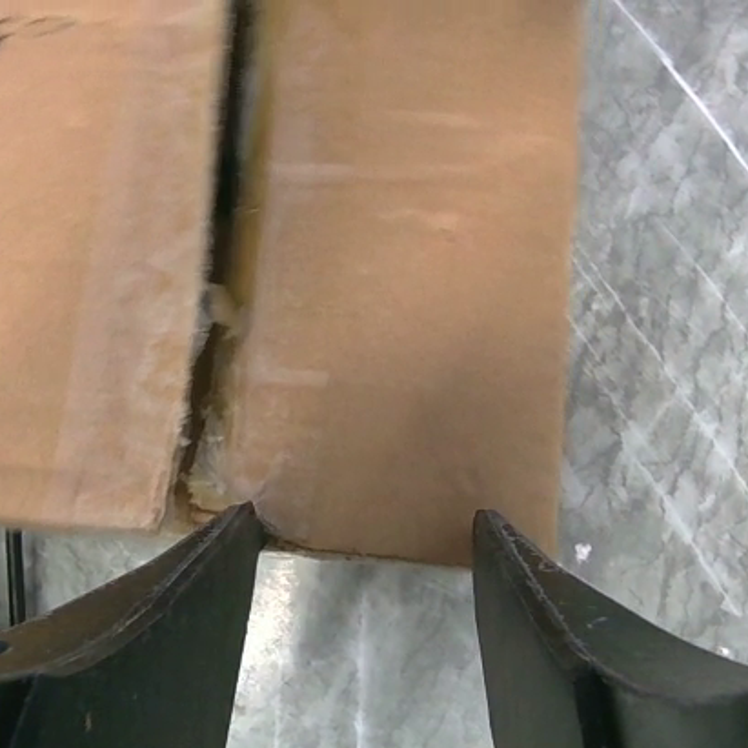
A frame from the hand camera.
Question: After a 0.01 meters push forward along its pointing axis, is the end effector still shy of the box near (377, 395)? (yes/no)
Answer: yes

